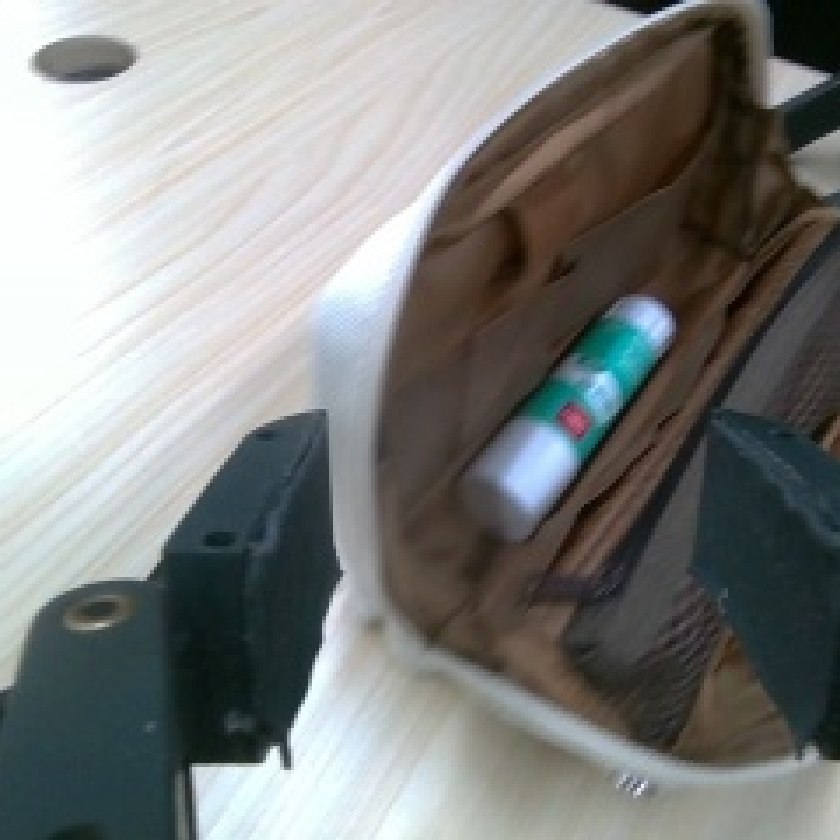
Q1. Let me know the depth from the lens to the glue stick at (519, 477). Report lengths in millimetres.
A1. 209 millimetres

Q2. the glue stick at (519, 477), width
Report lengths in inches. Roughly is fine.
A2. 1 inch

